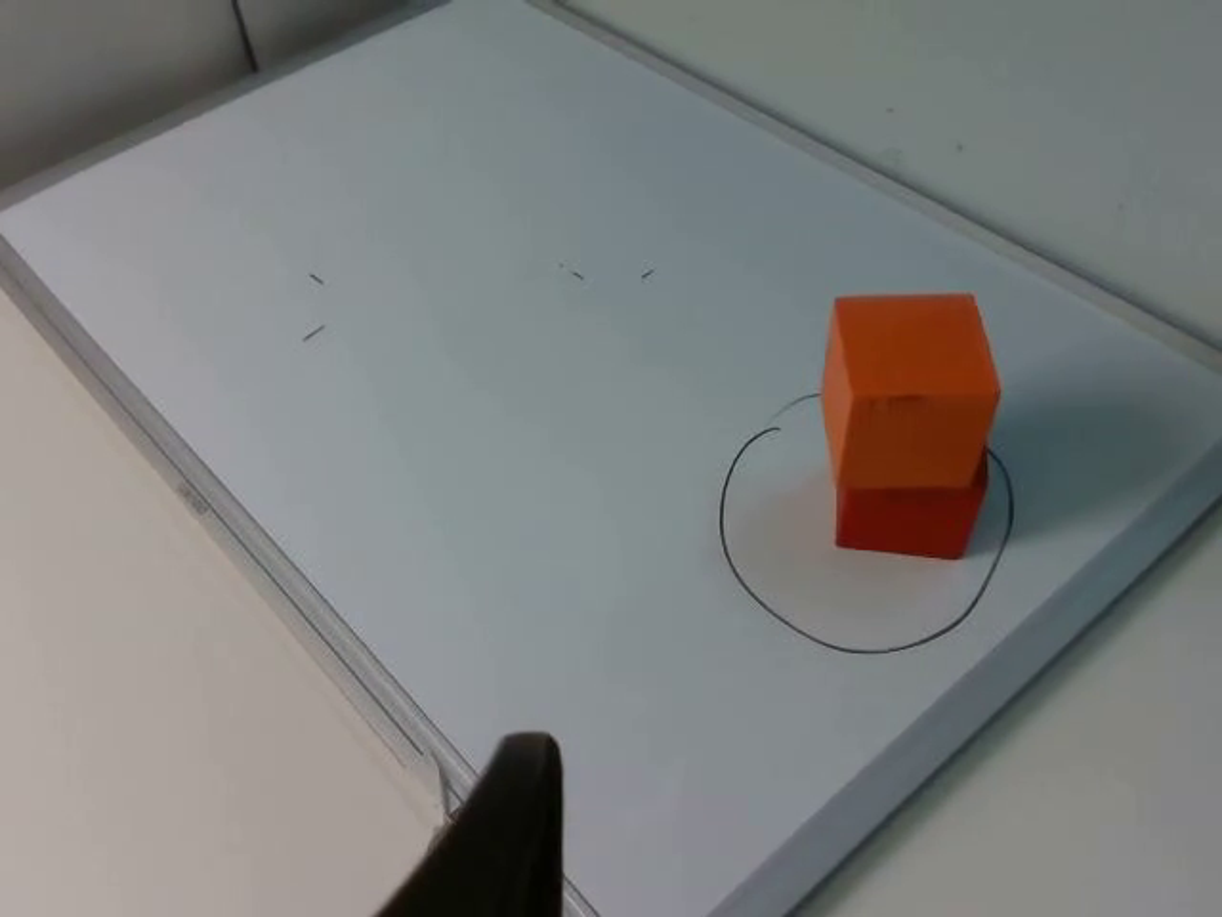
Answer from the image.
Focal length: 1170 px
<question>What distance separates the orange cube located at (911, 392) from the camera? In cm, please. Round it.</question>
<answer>39 centimetres</answer>
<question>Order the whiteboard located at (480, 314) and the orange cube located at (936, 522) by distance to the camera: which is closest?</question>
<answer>the orange cube</answer>
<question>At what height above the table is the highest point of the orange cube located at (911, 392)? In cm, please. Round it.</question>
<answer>11 centimetres</answer>
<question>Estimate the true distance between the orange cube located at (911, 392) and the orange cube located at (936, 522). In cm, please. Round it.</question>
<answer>8 centimetres</answer>
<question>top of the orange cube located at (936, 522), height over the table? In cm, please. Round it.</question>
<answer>4 centimetres</answer>
